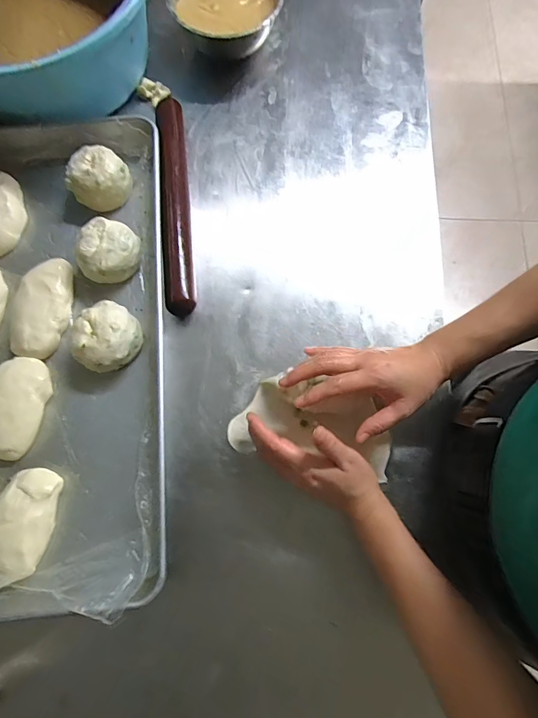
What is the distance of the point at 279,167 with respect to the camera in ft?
1.938

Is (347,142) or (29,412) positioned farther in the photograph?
(347,142)

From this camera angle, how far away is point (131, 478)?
46.9cm

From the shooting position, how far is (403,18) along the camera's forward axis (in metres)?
0.646

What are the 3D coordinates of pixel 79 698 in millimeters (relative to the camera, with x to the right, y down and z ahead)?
(-194, 347, 401)

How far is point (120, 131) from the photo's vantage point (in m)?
0.553

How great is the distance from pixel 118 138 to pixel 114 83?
0.084m

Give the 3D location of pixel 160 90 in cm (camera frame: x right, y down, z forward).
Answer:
(-16.8, -41.5, 60.9)

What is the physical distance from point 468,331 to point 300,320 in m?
0.198

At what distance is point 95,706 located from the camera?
404 millimetres

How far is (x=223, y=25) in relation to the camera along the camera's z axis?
59.2 cm

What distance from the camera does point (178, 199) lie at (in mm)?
522

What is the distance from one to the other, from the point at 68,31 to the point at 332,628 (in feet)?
2.998

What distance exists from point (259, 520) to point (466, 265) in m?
1.355

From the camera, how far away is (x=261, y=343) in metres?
0.506

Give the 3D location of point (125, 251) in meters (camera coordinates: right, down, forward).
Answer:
(-0.180, -0.134, 0.494)

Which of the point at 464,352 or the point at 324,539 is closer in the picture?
the point at 464,352

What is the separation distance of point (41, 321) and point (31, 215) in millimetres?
181

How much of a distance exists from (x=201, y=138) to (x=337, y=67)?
0.826 feet

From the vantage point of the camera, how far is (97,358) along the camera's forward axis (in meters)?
0.459

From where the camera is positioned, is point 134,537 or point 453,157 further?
point 453,157

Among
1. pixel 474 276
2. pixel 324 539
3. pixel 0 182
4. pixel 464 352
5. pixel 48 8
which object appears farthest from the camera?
pixel 474 276

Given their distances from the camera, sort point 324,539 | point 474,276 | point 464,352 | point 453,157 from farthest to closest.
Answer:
point 453,157 > point 474,276 > point 324,539 > point 464,352
